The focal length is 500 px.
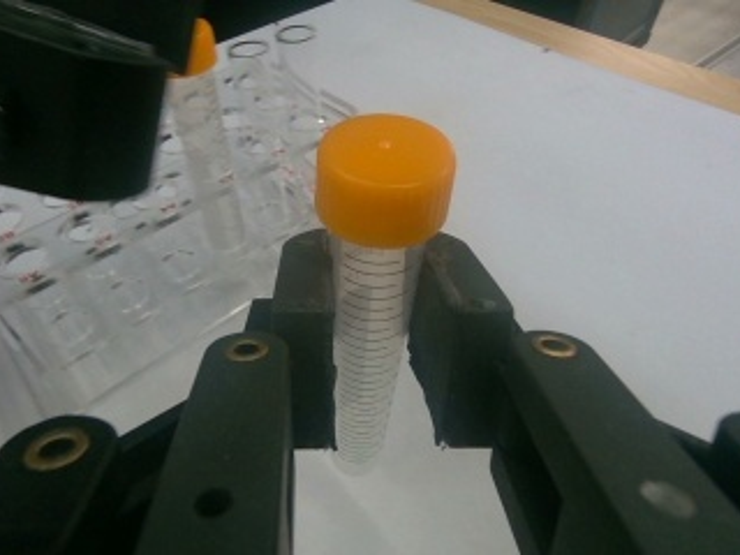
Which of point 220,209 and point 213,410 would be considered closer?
point 213,410

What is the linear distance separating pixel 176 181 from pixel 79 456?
0.478ft

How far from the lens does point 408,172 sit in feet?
0.205

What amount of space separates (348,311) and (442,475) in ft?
0.403

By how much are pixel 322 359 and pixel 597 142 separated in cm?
30.7

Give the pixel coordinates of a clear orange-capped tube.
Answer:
(373, 313)

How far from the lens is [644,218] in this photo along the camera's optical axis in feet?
0.913

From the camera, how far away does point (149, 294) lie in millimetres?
191

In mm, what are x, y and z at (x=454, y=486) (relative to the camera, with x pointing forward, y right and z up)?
(180, 29, -74)

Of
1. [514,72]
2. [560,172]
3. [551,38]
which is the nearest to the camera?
[560,172]

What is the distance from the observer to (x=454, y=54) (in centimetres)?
40.7

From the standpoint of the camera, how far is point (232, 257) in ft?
0.702

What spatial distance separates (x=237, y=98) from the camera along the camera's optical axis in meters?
0.221

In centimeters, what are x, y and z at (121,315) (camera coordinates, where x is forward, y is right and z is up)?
(18.5, -9.5, -1.5)

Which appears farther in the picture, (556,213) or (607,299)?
(556,213)

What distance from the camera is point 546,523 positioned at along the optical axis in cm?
6.8

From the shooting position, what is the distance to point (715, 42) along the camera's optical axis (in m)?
2.029

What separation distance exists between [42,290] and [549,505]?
0.501ft
